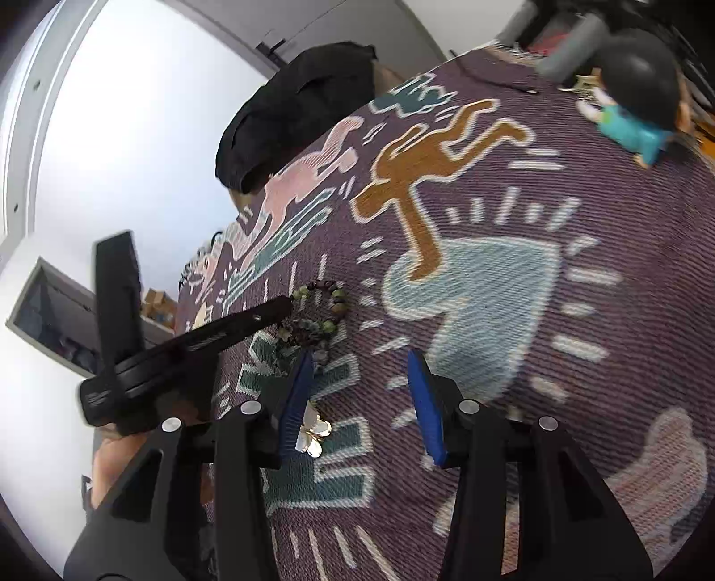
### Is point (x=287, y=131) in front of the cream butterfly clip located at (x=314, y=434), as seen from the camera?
No.

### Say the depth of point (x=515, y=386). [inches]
4.2 inches.

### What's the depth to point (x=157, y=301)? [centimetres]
208.8 centimetres.

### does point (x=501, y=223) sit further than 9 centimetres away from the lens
Yes.

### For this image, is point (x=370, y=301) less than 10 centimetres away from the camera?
No.

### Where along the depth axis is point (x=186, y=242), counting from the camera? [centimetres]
184.6 centimetres.

